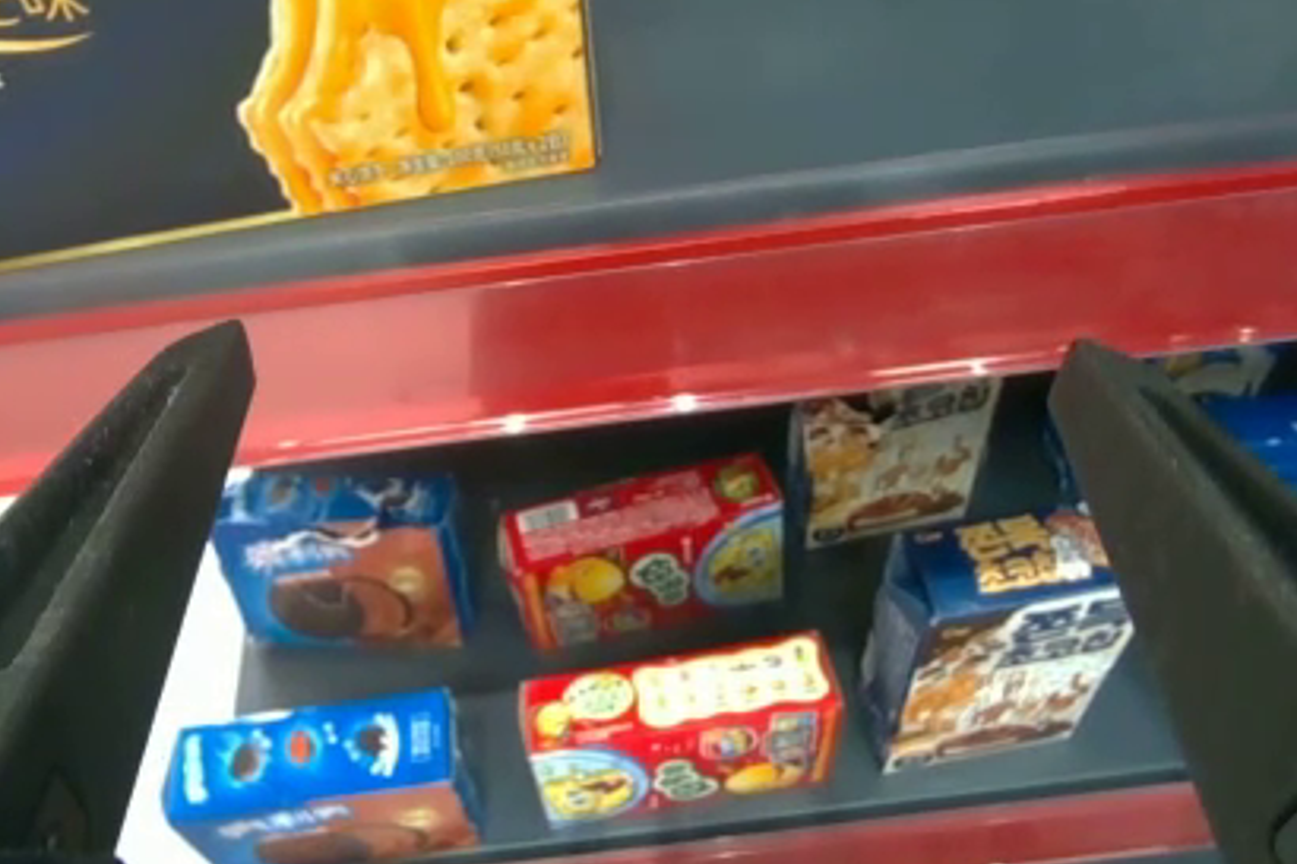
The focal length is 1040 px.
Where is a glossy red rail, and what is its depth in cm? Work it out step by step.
Location: (760, 321)
Edges: (564, 254), (585, 423)
Apparent size = √((585 − 564)² + (423 − 254)²) = 170 px
Actual size ≈ 3.9 cm
Distance from the camera = focal length × actual size / apparent size = 1040 × 3.9 / 170 = 23.9 cm
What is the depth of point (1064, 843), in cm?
51.8
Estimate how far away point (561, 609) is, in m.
0.55
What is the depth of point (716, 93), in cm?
24.6
